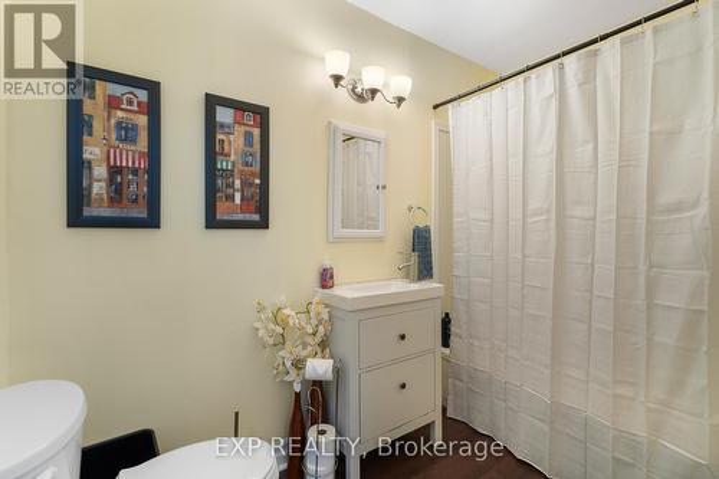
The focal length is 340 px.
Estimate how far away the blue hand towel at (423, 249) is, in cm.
215.8
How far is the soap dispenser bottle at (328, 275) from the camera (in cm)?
180.9
